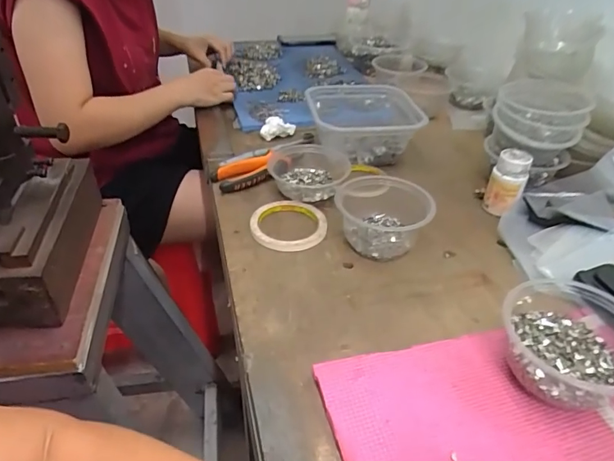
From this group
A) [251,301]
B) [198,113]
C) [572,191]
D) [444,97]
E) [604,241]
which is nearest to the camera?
[251,301]

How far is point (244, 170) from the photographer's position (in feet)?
2.178

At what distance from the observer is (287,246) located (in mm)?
545

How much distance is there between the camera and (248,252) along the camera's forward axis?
538 mm

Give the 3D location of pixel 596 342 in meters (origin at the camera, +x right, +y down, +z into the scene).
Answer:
(0.255, 0.099, 0.401)

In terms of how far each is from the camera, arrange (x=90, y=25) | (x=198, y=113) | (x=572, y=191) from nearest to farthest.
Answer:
(x=572, y=191) < (x=90, y=25) < (x=198, y=113)

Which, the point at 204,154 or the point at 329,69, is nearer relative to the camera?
the point at 204,154

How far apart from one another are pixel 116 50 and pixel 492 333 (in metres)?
0.733

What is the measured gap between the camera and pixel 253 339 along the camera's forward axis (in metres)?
0.443

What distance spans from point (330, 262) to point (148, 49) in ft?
2.113

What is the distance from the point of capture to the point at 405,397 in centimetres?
38.4

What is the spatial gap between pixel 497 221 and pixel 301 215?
26.6 cm

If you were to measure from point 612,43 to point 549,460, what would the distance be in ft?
2.008

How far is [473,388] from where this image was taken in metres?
0.397

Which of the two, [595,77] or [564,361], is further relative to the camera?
[595,77]

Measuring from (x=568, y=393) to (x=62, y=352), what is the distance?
474 millimetres

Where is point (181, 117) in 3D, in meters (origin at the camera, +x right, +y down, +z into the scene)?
(-0.299, -0.270, 1.068)

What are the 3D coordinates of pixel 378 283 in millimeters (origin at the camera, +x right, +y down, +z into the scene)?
(80, 60, 509)

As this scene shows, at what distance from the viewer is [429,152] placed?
793mm

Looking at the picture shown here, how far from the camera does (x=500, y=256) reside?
21.90 inches

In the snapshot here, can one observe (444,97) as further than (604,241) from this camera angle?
Yes

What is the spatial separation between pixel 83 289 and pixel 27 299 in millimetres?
72

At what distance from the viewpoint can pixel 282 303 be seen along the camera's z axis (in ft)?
1.571
